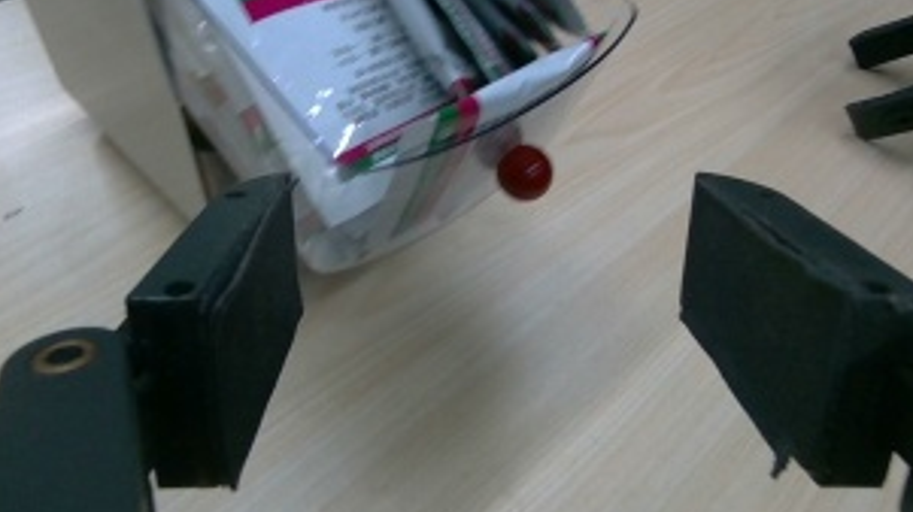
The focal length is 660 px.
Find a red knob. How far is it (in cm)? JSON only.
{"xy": [523, 165], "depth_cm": 21.0}
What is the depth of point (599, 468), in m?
0.24
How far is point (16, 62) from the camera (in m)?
0.39
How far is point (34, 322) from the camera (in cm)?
27.0
